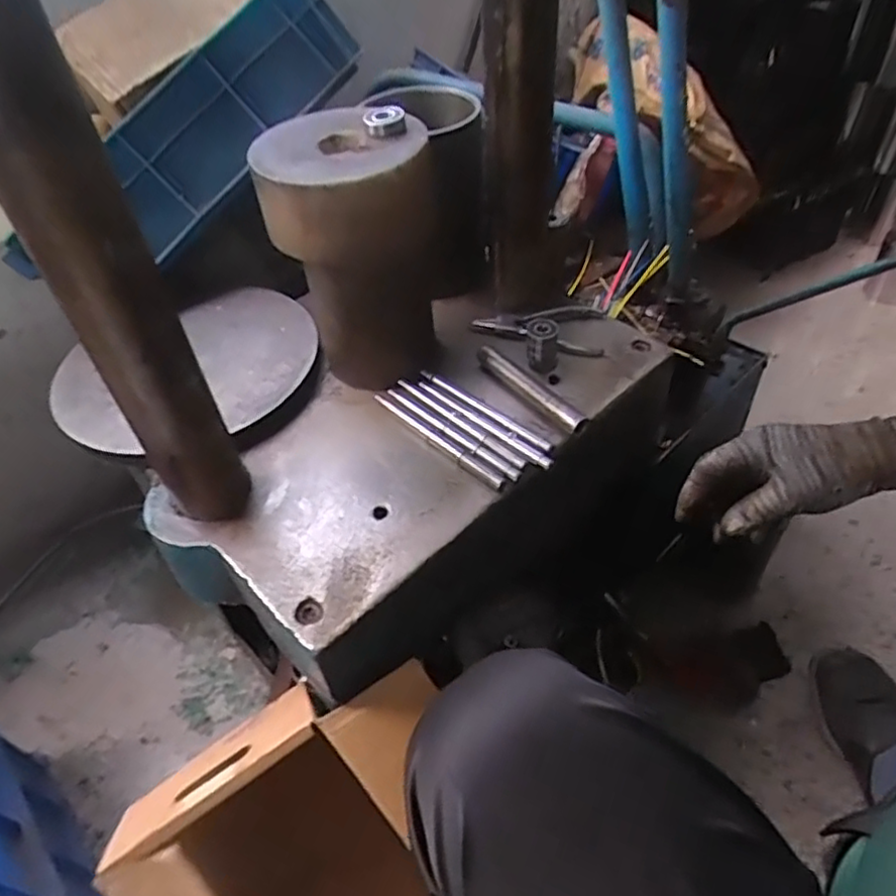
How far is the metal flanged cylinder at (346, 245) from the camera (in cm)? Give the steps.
Opposite edges: (323, 110), (391, 387)
Real span: about 26.7 cm
Span in the image = sqrt((391 - 323)^2 + (387 - 110)^2) = 285 px
Focal length: about 670 px
Depth = focal length * real span / span in the image = 670 * 26.7 / 285 = 62.8 cm
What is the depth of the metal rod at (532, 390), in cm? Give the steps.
Opposite edges: (478, 350), (580, 430)
Real span: about 12.3 cm
Span in the image = sqrt((580 - 478)^2 + (430 - 350)^2) = 130 px
Depth = focal length * real span / span in the image = 670 * 12.3 / 130 = 63.4 cm
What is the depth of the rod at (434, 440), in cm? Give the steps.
Opposite edges: (378, 394), (506, 486)
Real span: about 14.3 cm
Span in the image = sqrt((506 - 378)^2 + (486 - 394)^2) = 158 px
Depth = focal length * real span / span in the image = 670 * 14.3 / 158 = 60.6 cm
